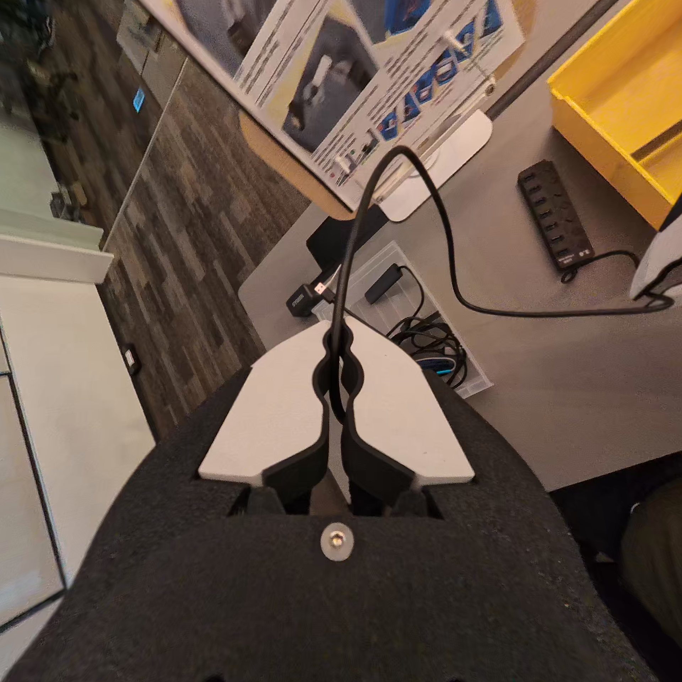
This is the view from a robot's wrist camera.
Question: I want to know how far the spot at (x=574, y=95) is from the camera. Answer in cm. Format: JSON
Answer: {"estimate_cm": 41.9}

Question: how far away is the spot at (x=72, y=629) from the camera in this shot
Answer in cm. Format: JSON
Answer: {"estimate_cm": 4.2}

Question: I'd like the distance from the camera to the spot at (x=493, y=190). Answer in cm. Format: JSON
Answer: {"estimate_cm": 50.3}

